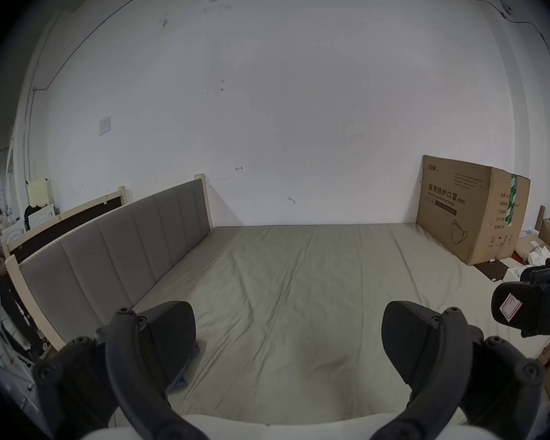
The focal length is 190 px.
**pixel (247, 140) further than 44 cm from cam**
Yes.

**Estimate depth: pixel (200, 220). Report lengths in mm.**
That's 1116 mm.

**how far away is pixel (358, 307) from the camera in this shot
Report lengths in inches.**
I'd say 20.3 in.

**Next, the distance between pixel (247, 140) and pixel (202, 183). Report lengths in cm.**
Best guess: 40.5 cm.

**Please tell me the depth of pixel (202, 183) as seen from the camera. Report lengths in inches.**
It's about 45.8 in away.

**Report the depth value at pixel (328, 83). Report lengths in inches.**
It's roughly 35.4 in from the lens.

